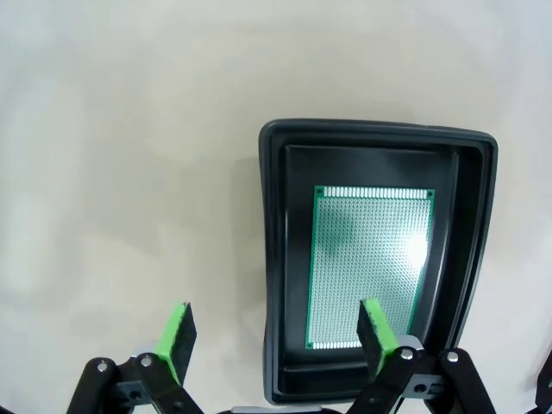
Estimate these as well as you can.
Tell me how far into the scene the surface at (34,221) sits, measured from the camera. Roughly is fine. Maybe 7 inches.
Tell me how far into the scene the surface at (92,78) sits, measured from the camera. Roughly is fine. Maybe 6 inches.
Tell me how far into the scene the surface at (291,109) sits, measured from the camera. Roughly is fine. Maybe 7 inches.
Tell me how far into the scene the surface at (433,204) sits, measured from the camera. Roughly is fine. Maybe 7 inches.
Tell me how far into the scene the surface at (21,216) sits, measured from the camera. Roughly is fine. Maybe 7 inches.
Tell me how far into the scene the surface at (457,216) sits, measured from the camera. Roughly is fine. Maybe 7 inches.
